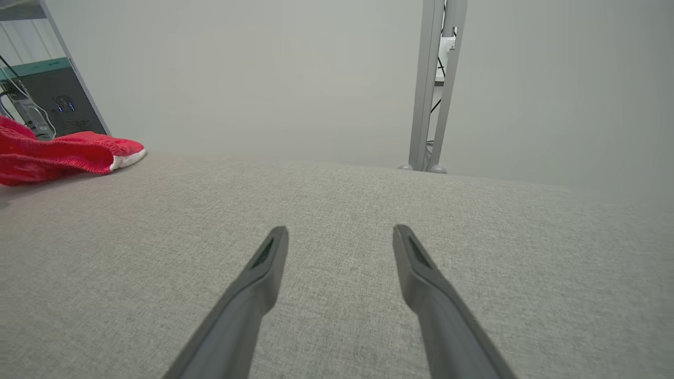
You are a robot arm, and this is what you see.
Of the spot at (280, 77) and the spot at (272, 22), the spot at (272, 22) is higher.
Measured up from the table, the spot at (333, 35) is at 0.148 m.
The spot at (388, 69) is 0.085 m above the table.
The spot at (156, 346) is 0.000 m above the table.
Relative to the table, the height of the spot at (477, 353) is 0.069 m.
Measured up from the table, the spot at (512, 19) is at 0.161 m.
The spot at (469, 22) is 0.158 m above the table.
